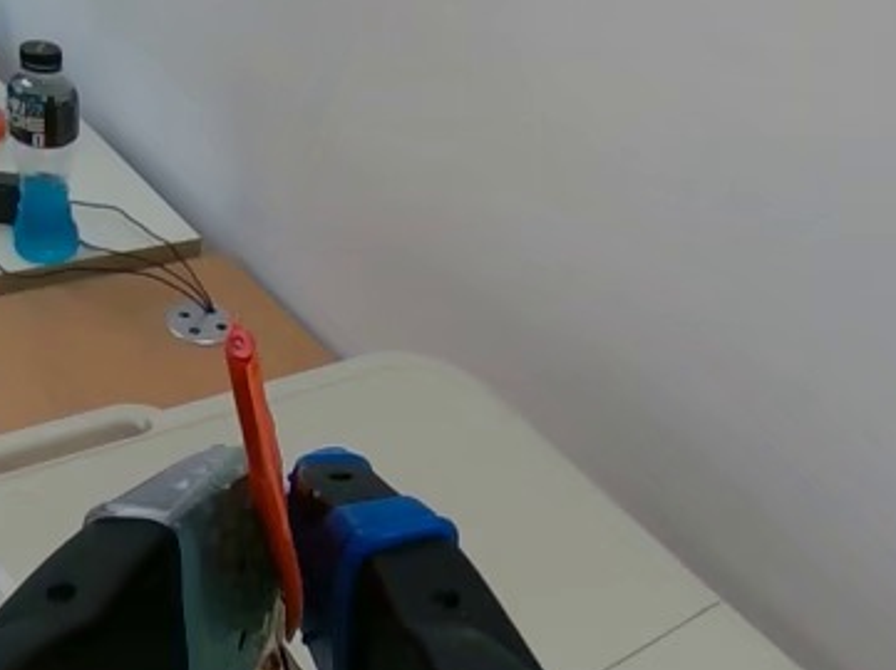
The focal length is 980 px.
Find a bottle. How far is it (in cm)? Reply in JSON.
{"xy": [45, 102], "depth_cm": 92.8}
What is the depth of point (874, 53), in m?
0.543
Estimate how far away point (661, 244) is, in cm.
68.7
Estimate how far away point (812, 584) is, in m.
0.670
